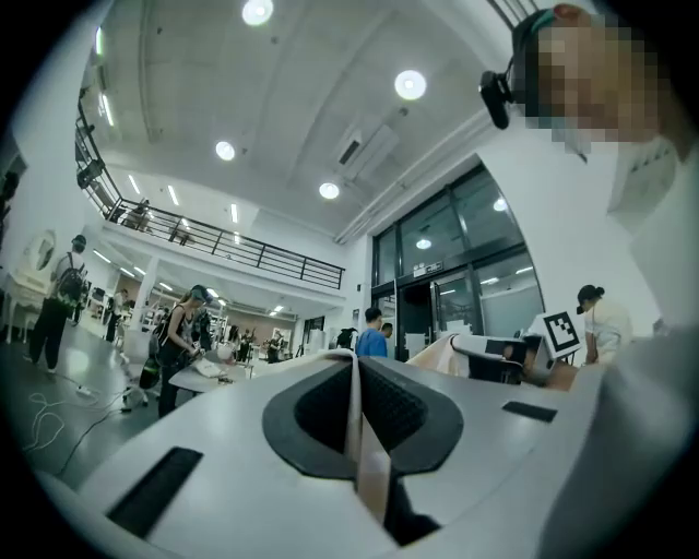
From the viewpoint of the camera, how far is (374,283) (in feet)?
15.052

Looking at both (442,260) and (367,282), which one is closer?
(442,260)

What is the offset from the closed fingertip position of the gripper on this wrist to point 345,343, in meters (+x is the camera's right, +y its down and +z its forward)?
(-0.169, 1.508, 3.559)

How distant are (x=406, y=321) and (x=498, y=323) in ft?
5.706

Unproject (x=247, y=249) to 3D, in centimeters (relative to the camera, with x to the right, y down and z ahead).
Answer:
(-296.3, -76.0, 415.7)

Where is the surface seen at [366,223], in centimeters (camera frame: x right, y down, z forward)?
(40.6, -156.7, 470.7)

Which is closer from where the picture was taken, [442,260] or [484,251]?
[484,251]

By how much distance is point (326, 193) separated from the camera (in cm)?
409.5

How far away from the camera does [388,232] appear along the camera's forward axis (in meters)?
4.737

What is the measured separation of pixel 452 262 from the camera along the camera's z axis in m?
2.638

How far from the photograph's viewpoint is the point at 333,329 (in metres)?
4.670

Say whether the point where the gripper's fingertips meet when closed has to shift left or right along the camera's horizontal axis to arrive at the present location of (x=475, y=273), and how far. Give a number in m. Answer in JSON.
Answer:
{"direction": "right", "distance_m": 1.985}

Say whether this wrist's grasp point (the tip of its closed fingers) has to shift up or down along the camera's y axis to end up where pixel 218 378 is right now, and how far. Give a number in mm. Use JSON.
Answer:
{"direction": "down", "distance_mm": 912}

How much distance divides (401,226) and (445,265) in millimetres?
1971

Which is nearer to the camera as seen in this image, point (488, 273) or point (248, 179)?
point (488, 273)

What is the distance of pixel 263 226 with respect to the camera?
179.87 inches

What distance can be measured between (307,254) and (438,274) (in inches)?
149.05

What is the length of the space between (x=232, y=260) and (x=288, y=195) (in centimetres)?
272.5

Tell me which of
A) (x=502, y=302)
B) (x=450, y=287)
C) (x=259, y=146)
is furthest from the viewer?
(x=259, y=146)

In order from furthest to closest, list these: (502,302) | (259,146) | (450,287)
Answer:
(259,146), (450,287), (502,302)

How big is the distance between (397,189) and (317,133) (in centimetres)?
252.9

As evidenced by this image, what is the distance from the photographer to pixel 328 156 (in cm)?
395.0

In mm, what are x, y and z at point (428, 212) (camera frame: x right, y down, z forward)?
(1816, -1534, 3592)

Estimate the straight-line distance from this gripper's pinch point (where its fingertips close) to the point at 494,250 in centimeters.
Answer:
294.1

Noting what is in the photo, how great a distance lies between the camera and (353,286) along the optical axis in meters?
4.810

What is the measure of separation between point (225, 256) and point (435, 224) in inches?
211.14

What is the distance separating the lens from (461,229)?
2.672 metres
